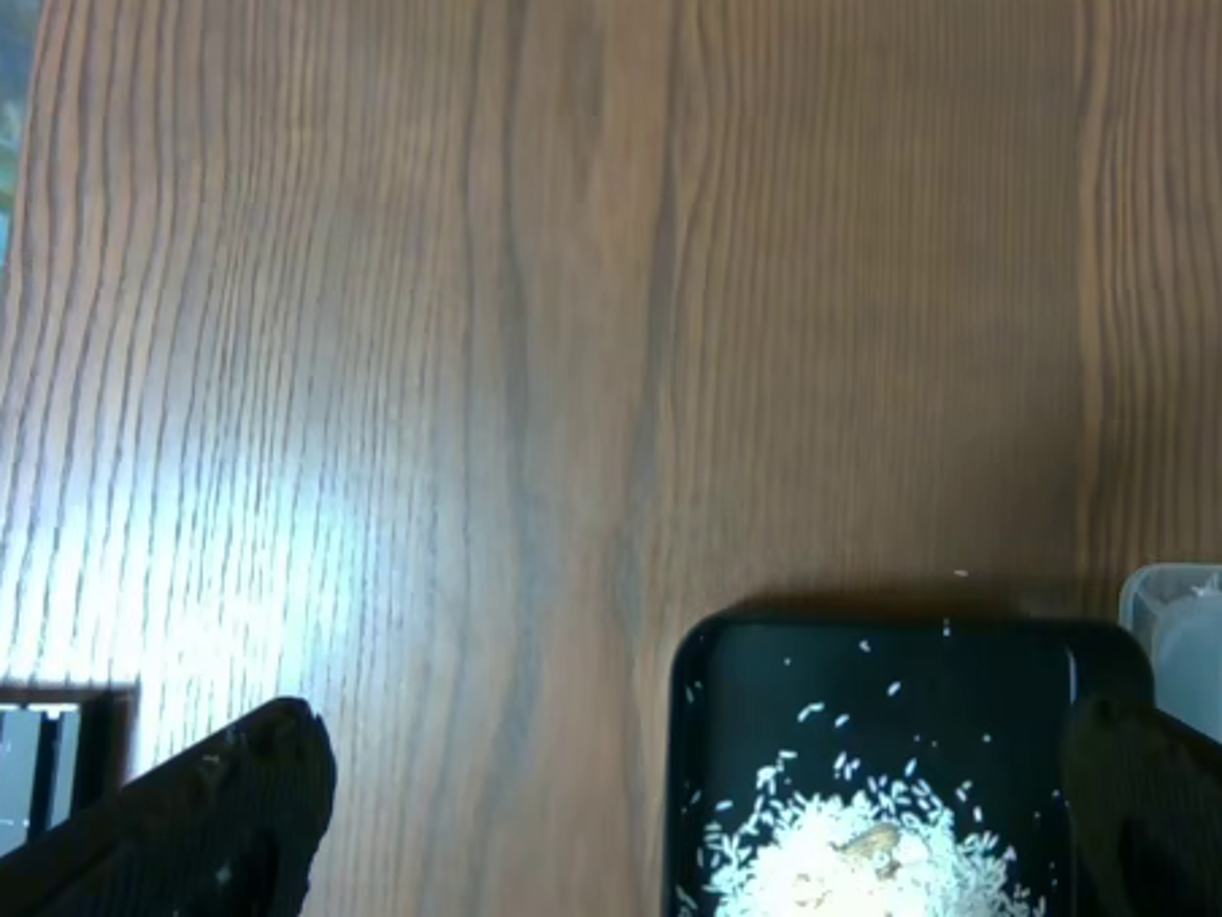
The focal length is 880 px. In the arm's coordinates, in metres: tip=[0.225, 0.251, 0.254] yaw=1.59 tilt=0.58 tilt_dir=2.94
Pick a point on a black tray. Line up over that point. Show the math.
Black tray: pixel (993, 674)
Where the gripper would land: (595, 586)
Offset right in the picture ≈ 0.168 m
Offset up in the picture ≈ -0.037 m
Picture right, in the arm's axes = (cos(yaw), sin(yaw)) = (cos(1.59), sin(1.59)) = (-0.019, 1.000)
Picture up, in the arm's axes = (-sin(yaw), cos(yaw)) = (-1.000, -0.019)
Move = offset right * picture right + offset up * picture up = 0.168 * (-0.019, 1.000) + (-0.037) * (-1.000, -0.019) = (0.034, 0.169) m
Target = tip + move = (0.225, 0.251) + (0.034, 0.169) = (0.259, 0.420) m
Distance to move = sqrt(0.034^2 + 0.169^2) = 0.172 m
Lined up before the move (within 0.02 m)? 0.172 >= 0.02, so no
